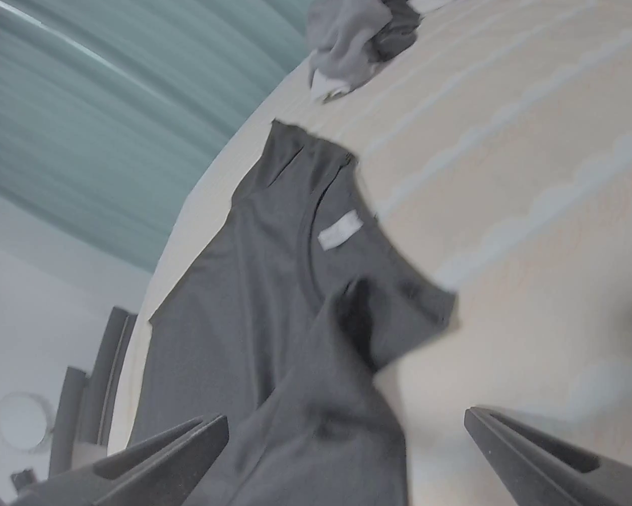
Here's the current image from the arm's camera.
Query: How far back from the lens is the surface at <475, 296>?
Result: Around 10.4 centimeters
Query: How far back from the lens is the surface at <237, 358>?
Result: Around 22.1 centimeters
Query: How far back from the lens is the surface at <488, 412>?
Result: Around 7.1 centimeters
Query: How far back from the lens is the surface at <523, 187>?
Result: Around 10.8 centimeters
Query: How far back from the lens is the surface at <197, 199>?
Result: Around 101.8 centimeters
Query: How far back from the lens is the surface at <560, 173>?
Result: Around 9.5 centimeters
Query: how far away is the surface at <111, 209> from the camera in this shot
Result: Around 186.0 centimeters
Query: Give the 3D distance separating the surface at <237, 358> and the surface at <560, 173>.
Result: Around 26.7 centimeters
